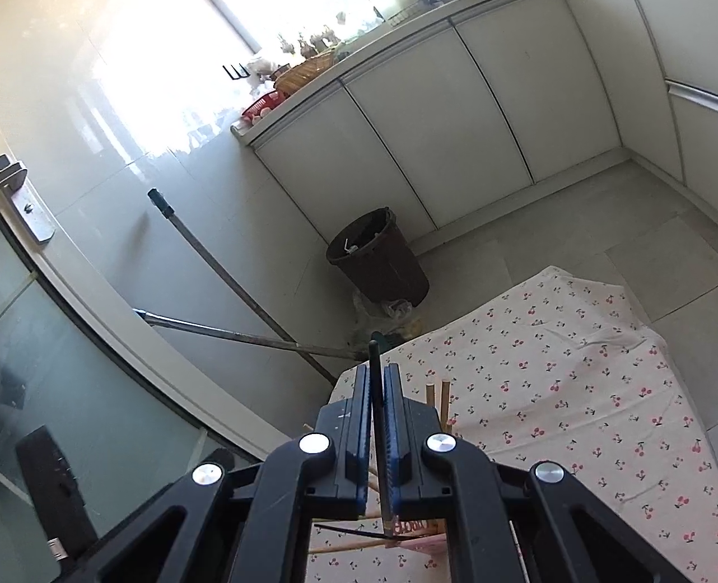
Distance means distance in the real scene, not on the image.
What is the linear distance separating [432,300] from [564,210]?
0.56m

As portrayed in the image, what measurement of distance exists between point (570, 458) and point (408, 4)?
155.1 cm

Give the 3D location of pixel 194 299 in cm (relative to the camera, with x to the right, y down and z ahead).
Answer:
(-36.5, 1.8, 70.6)

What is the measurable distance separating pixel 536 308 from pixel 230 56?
1.57 m

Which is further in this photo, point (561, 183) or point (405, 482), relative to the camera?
point (561, 183)

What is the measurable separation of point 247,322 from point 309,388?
0.820ft

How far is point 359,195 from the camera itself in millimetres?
1188

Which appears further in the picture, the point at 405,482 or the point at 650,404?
the point at 650,404

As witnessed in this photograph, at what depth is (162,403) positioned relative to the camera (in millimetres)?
456

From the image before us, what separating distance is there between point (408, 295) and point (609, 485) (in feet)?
2.88

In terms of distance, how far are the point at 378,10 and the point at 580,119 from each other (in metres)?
0.94

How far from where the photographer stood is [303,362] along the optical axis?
3.084ft

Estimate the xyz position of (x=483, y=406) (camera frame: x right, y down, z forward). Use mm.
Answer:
(171, 160, 439)

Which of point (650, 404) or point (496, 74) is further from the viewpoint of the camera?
point (496, 74)

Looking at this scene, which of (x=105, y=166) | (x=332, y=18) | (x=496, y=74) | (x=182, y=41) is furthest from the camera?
(x=332, y=18)

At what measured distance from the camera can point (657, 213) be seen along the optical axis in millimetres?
723

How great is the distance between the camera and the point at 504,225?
116.1 cm

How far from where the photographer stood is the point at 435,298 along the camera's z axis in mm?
1117

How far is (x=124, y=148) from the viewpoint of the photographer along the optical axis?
0.64m

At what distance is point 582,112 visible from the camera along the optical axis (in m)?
0.87

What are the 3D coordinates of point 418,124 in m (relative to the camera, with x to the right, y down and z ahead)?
(0.185, -0.537, 1.003)

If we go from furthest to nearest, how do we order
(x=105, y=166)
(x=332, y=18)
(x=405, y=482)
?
(x=332, y=18) → (x=105, y=166) → (x=405, y=482)

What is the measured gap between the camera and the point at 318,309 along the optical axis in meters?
1.10
